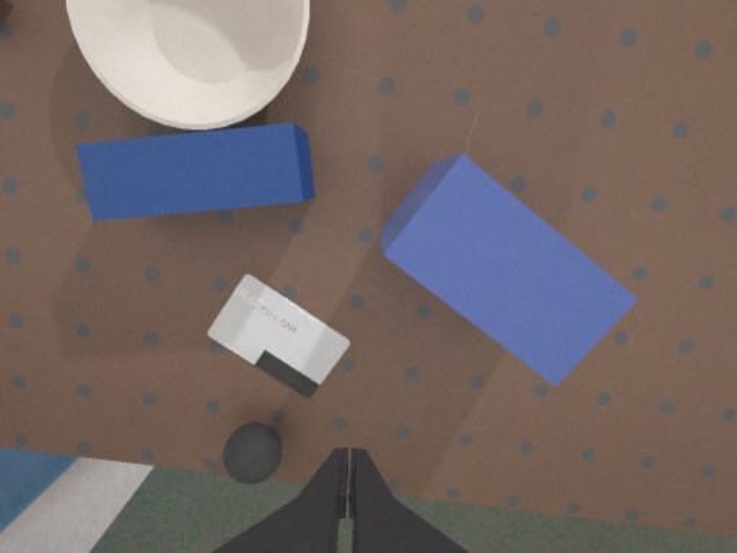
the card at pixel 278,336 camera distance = 0.299 m
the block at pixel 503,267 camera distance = 0.198 m
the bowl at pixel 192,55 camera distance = 0.257 m
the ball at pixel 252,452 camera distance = 0.279 m
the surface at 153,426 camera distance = 0.315 m
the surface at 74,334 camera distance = 0.300 m
